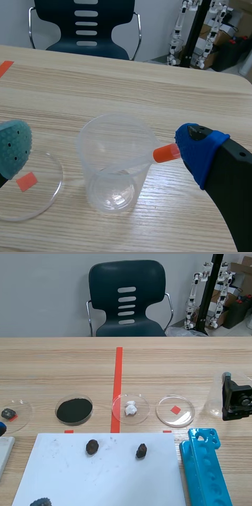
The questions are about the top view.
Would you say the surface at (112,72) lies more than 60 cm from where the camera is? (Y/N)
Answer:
N
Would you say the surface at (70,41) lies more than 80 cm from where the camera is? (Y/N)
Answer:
Y
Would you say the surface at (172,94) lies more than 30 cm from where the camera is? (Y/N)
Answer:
Y
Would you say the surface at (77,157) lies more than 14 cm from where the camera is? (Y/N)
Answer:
Y
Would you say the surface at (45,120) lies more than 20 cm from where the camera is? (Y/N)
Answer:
Y
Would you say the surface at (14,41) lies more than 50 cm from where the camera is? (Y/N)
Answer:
Y
